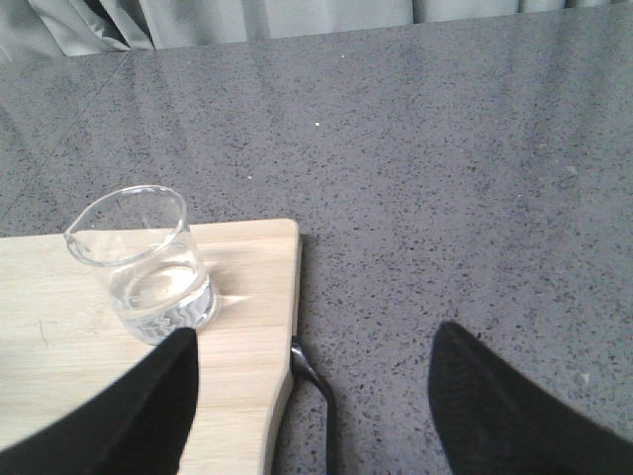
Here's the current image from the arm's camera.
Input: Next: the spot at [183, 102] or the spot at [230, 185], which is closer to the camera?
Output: The spot at [230, 185]
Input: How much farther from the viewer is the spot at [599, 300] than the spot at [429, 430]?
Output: 0.040 m
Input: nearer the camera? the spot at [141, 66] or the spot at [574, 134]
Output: The spot at [574, 134]
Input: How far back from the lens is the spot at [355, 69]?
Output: 0.465 m
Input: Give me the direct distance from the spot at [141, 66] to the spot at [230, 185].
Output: 0.263 m
